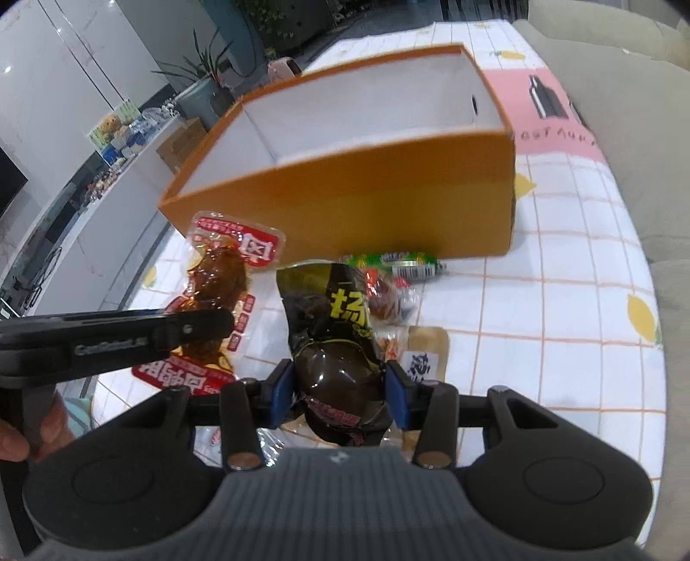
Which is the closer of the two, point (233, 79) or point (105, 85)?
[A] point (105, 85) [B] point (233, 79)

A

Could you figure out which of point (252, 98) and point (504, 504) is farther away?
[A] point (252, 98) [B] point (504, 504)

A

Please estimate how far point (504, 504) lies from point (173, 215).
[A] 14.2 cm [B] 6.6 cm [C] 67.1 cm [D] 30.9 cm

D

